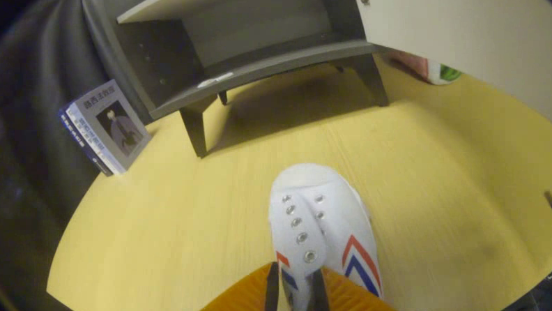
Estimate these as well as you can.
Give me the range from the camera to the spot at pixel x=118, y=272. Measure in meters.
The depth is 0.241 m.
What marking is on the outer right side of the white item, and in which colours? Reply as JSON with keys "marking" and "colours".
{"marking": "chevron stripes", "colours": ["red", "blue"]}
Can you estimate how far the yellow wooden floor at x=182, y=231 is from the grey shoe cabinet at x=238, y=22? Measure in meters.
Best guess: 0.540 m.
which is deeper the grey shoe cabinet at x=238, y=22 or the yellow wooden floor at x=182, y=231
The grey shoe cabinet is the farther one.
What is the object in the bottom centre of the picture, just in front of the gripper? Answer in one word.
Shoe
Camera-to-spot at pixel x=185, y=84 range? Measure in meters.
That's 0.426 m.
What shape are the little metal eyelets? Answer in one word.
Round
